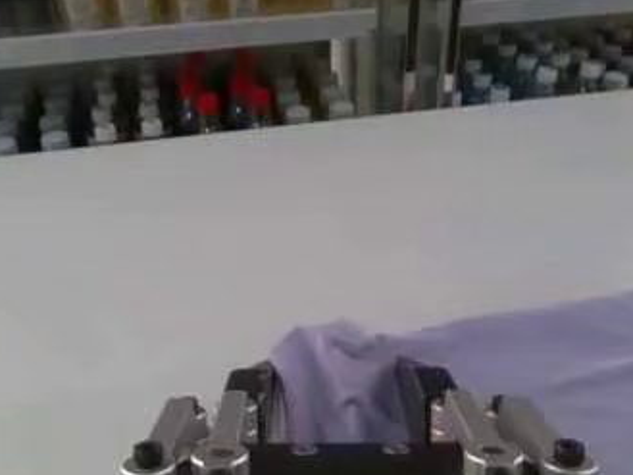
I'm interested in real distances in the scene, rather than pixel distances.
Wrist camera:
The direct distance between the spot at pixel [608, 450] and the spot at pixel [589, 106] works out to 273 mm.
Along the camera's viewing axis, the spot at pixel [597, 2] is 974 mm out.
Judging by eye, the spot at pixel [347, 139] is 402 mm from the camera.
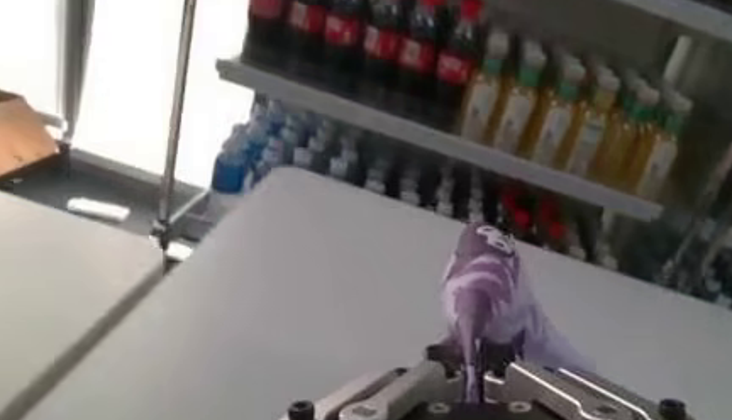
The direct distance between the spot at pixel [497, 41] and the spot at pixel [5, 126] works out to 1474 mm.
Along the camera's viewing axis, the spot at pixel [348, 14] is 1009 mm out.
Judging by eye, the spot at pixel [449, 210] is 1107 mm from the camera.
